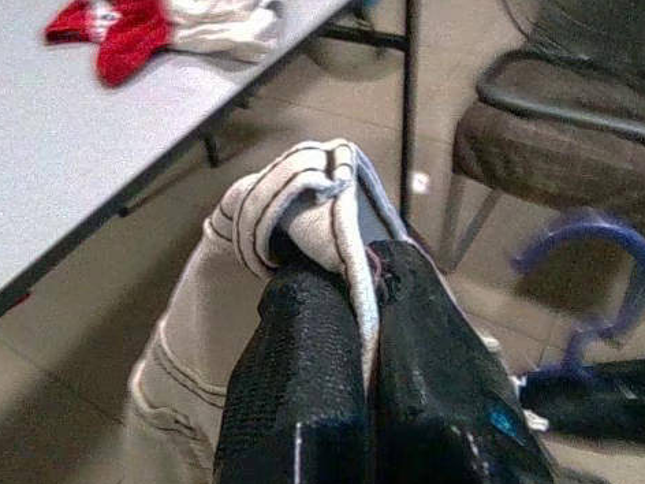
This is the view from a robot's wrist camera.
(1) Estimate, in the real 3D scene, the distance from the spot at (155,107) to the spot at (153,152). In m, please. Return JSON.
Solution: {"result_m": 0.069}
(2) Distance between the spot at (304,260) and the chair near (585,136) please
In m, please. Return JSON.
Solution: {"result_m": 0.925}
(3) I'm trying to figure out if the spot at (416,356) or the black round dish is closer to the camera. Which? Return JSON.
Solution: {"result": null}
